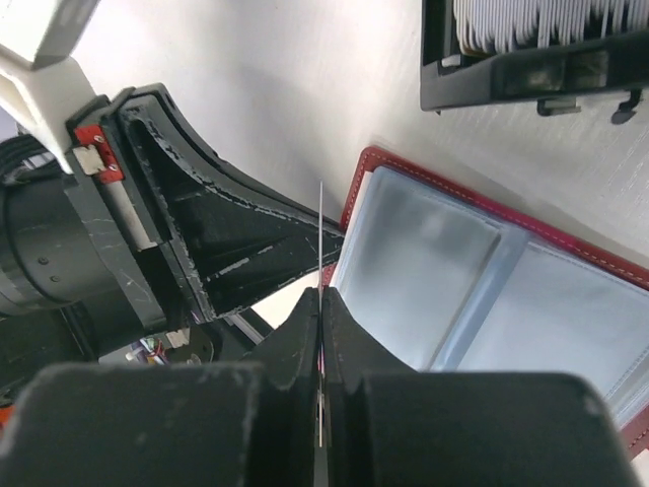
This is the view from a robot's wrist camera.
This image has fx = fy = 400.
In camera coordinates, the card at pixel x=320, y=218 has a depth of 20 cm.
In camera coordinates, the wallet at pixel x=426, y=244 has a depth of 19 cm.
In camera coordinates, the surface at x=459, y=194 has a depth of 18 cm.
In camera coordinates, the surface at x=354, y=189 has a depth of 21 cm.
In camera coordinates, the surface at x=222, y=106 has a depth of 25 cm.
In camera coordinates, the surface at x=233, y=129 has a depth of 25 cm.
